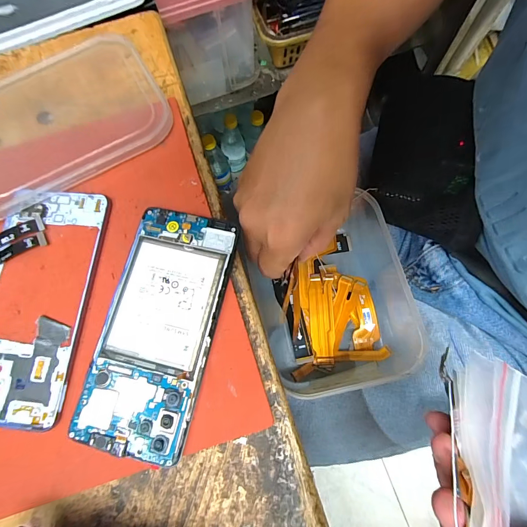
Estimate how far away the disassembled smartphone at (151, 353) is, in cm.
20.7
